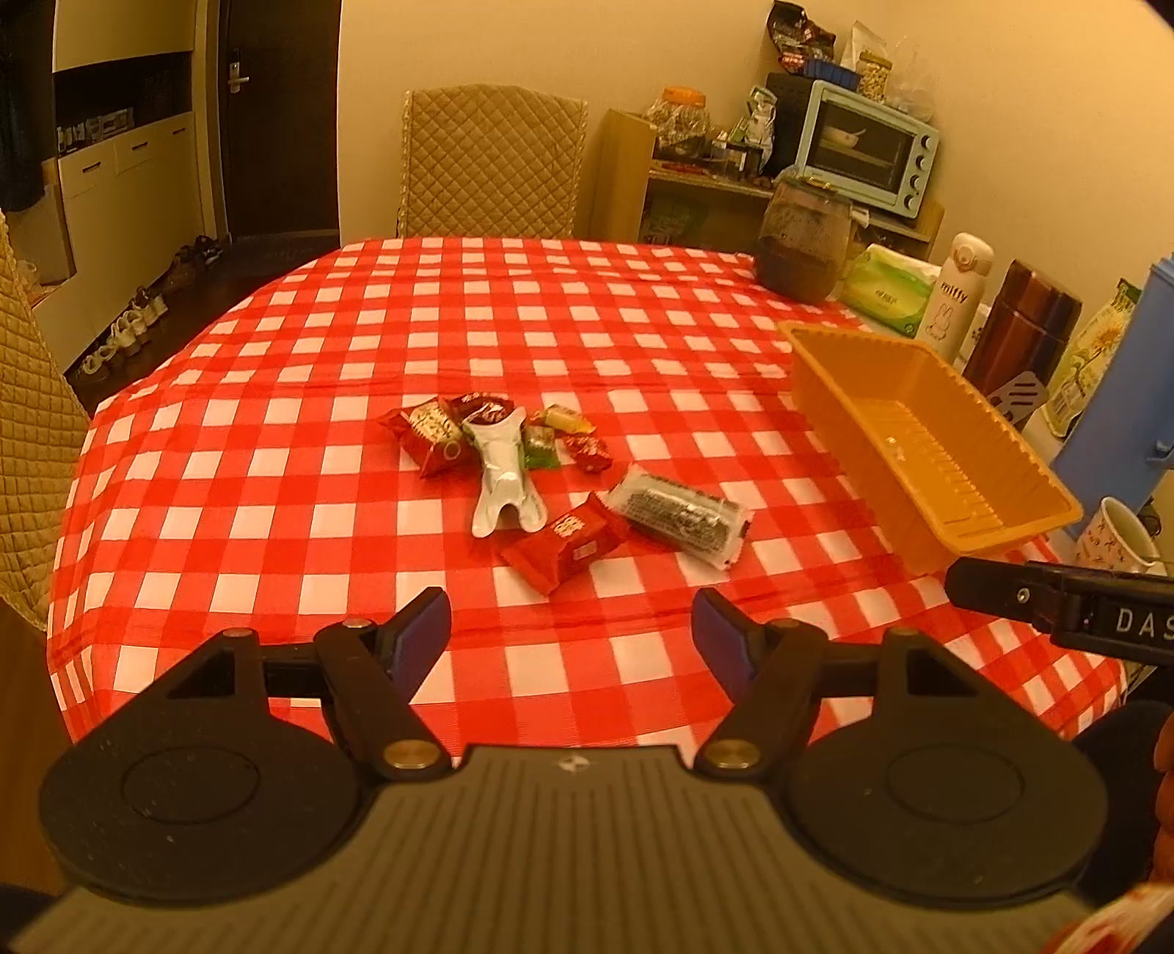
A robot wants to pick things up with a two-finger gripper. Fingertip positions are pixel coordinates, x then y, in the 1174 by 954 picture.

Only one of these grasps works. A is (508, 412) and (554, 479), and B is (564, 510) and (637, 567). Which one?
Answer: B

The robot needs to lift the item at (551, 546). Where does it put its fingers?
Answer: [[443, 529], [550, 481]]

